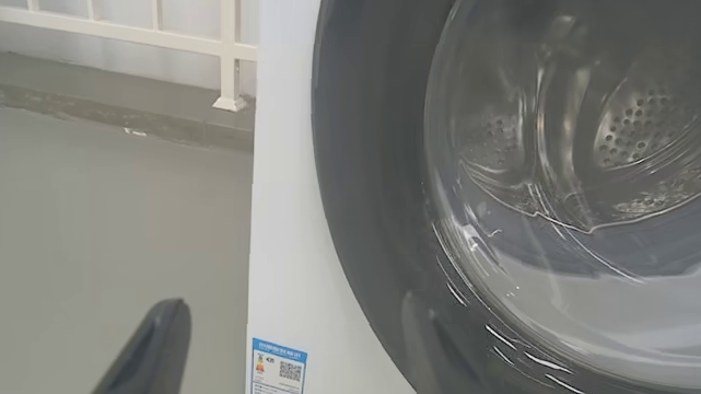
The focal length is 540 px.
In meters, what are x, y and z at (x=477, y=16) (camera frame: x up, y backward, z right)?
(0.134, -0.417, 0.094)

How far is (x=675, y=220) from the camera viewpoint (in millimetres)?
470

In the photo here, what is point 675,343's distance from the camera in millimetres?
499

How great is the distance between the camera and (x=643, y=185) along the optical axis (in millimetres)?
472

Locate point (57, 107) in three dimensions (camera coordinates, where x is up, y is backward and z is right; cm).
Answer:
(22.4, -132.0, -73.5)

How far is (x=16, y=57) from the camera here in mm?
1429

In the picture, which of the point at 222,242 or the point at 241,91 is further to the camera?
the point at 241,91

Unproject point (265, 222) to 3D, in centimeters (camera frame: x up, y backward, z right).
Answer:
(-2.5, -51.6, -8.2)

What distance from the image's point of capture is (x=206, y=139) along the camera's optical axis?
4.294 ft

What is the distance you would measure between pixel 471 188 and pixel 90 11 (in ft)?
3.786

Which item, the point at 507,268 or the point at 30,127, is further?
the point at 30,127

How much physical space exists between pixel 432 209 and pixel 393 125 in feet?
0.275

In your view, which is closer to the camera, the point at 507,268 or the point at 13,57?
the point at 507,268

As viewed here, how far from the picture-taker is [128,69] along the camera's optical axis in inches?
54.70

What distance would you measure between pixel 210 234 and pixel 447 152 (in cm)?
64.1

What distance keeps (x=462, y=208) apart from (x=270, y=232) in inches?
7.04

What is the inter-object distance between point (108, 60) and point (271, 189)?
110.0 centimetres

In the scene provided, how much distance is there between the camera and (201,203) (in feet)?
3.605

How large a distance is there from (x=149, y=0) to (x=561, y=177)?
1084 mm

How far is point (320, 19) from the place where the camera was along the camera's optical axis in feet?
1.304

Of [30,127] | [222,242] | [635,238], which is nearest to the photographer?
[635,238]

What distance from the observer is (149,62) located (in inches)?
53.91

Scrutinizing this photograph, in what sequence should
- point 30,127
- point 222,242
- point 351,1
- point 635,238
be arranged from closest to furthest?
point 351,1 → point 635,238 → point 222,242 → point 30,127
